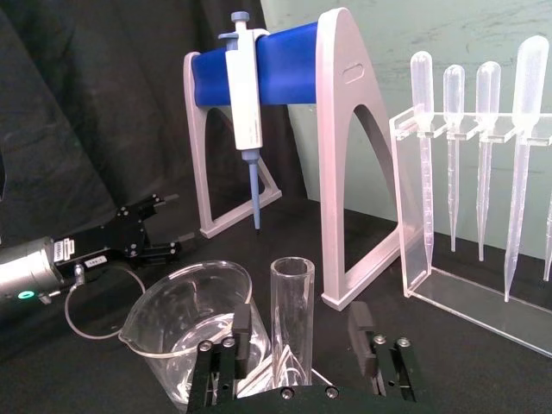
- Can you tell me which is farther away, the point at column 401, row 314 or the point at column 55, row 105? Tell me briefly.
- It would be the point at column 55, row 105.
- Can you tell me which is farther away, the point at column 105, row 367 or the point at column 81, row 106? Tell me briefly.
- It would be the point at column 81, row 106.
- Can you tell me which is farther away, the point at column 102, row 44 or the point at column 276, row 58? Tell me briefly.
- It would be the point at column 102, row 44.
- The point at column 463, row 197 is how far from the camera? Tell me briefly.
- Estimated at 71.0cm.
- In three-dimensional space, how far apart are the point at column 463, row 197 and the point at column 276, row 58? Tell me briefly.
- Looks like 55.4cm.
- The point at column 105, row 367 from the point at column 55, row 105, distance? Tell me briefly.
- roughly 55.5cm
